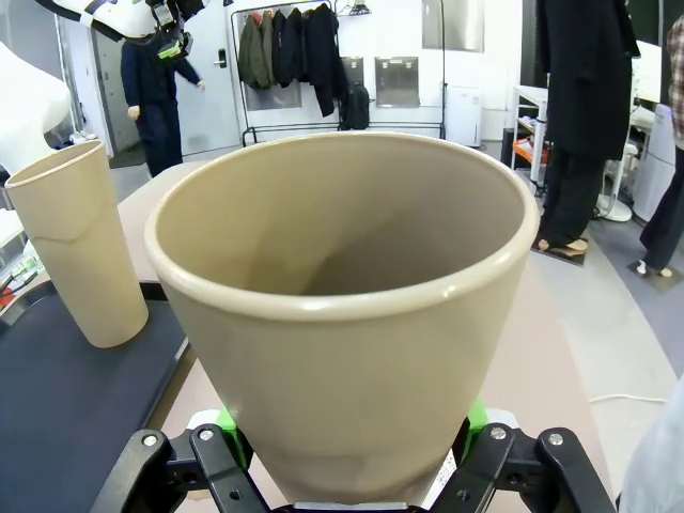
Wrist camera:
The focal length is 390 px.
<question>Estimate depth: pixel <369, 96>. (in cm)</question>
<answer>around 349.3cm</answer>
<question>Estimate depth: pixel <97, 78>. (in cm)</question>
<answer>around 351.2cm</answer>
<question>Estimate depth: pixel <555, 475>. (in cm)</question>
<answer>around 8.0cm</answer>
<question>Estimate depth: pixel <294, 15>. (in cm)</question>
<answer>around 298.8cm</answer>
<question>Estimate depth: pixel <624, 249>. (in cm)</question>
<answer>around 185.3cm</answer>
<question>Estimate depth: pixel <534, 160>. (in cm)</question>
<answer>around 240.6cm</answer>
